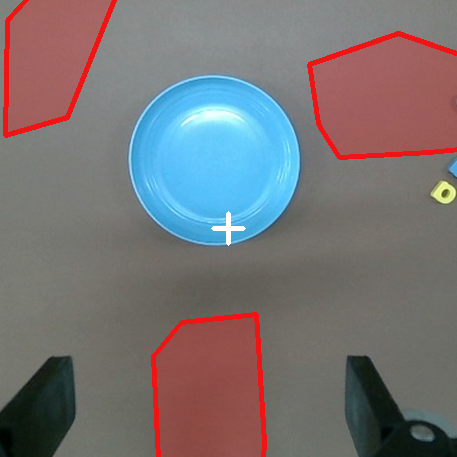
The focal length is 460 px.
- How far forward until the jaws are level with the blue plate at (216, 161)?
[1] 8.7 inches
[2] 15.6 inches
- 2
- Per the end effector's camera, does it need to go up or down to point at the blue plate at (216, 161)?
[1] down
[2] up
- 2
